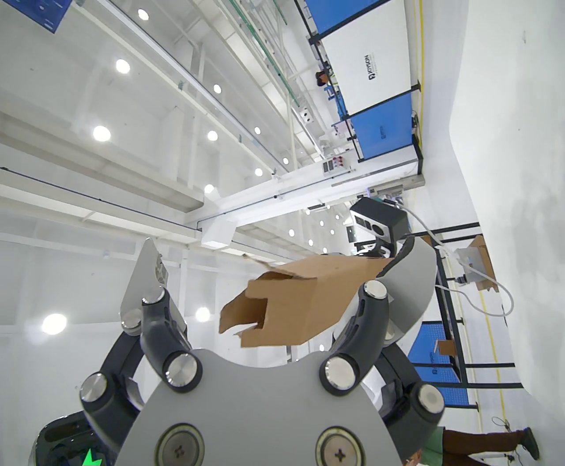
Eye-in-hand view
Input: Please tell me the depth of the point at x=396, y=12 as seen from the camera.
Output: About 80.9 in
Input: how far past the point at x=225, y=439 is the point at x=392, y=355, depth-wise
Output: About 1.3 in
Input: Where along the depth axis is the point at x=317, y=302, counting from the camera?
Output: About 8.0 in
Input: What's the z-distance of the point at x=357, y=55 from the camera?
Output: About 96.4 in
